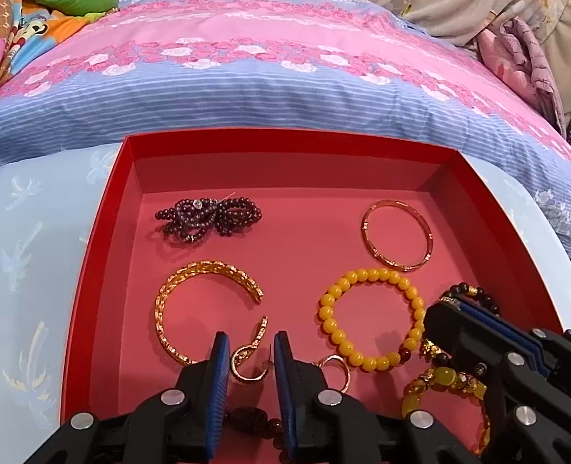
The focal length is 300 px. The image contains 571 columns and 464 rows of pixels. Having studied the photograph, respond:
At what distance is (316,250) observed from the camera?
18.2 centimetres

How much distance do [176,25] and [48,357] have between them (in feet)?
1.668

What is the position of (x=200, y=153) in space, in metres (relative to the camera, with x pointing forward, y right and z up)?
(0.177, -0.051, 0.050)

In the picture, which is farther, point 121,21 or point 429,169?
point 121,21

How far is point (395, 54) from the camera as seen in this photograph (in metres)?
0.450

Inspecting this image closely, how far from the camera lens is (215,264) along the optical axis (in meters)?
0.159

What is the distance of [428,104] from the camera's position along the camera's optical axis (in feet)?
1.026

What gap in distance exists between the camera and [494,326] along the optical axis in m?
0.093

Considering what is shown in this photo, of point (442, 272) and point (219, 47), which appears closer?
point (442, 272)

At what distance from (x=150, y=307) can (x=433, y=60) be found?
0.697 metres

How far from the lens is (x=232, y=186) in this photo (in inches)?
7.90

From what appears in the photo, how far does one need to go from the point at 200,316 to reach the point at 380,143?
159mm

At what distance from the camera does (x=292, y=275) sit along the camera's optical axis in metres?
0.168

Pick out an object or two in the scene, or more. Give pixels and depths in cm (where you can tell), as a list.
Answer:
- gold ring (245, 365)
- red tray (92, 286): 10.4 cm

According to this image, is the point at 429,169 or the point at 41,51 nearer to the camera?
the point at 429,169

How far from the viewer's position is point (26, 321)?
0.393 ft

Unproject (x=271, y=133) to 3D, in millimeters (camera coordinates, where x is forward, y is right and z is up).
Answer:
(177, -7, 60)

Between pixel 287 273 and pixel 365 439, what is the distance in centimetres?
11.5
